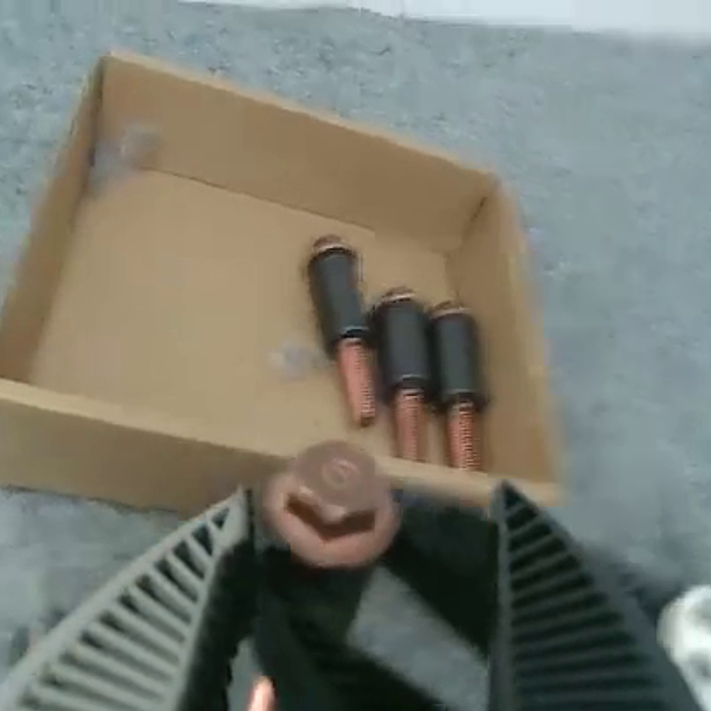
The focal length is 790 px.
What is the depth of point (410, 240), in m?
0.363
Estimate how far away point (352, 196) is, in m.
0.347
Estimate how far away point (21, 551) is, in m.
0.215
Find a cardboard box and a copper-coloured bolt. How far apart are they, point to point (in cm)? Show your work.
Cardboard box: pixel (138, 388), depth ~ 27.0 cm
Copper-coloured bolt: pixel (333, 263), depth ~ 31.6 cm
Offset in the image plane ~ 8.4 cm
Depth offset = 31.6 - 27.0 = 4.6 cm
Distance = sqrt(offset in the image plane**2 + depth offset**2) = sqrt(8.4**2 + 4.6**2) = 9.6 cm
